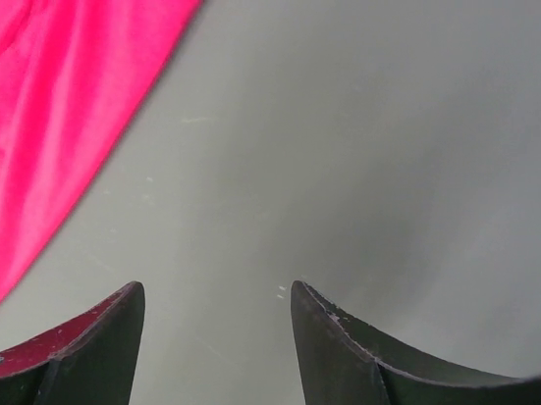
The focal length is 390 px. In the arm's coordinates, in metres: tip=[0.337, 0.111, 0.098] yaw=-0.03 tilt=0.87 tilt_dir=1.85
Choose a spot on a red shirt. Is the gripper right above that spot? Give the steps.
Red shirt: pixel (22, 128)
Where the gripper would land: (267, 264)
Gap right in the picture ≈ -0.176 m
Gap up in the picture ≈ 0.090 m
Picture right, in the arm's axes = (cos(yaw), sin(yaw)) = (cos(-0.03), sin(-0.03)) = (1.000, -0.030)
Picture up, in the arm's axes = (-sin(yaw), cos(yaw)) = (0.030, 1.000)
Move = gap right × picture right + gap up × picture up = -0.176 × (1.000, -0.030) + 0.090 × (0.030, 1.000) = (-0.173, 0.095) m
Target = tip + move = (0.337, 0.111) + (-0.173, 0.095) = (0.164, 0.206) m
Length of the move = √((-0.173)² + 0.095²) = 0.197 m
Lined up (within 0.02 m)? 0.197 ≥ 0.02, so no
